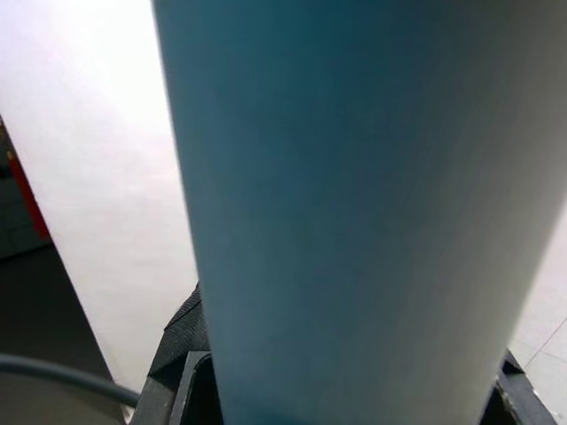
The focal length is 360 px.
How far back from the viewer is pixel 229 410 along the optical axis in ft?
0.211

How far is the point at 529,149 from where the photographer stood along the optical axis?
41 mm

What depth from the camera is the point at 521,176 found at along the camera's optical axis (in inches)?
1.65

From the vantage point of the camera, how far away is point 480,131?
0.125ft

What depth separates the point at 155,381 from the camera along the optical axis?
0.063 metres

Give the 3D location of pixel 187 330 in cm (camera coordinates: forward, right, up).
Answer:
(7.1, -1.9, -2.4)

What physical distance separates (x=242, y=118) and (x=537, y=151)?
0.034 metres

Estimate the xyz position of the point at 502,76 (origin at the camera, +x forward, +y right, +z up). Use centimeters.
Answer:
(3.7, 2.2, 1.3)

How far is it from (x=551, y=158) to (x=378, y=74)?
25 mm

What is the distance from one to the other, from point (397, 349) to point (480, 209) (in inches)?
0.88

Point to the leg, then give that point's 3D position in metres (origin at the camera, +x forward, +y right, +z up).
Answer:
(354, 204), at (0.040, 0.008, 0.001)

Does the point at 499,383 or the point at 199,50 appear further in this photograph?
the point at 499,383

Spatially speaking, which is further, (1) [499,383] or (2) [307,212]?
(1) [499,383]

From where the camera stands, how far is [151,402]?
0.060 m

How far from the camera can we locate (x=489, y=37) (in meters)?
0.035

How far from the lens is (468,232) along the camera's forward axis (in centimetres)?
4.2
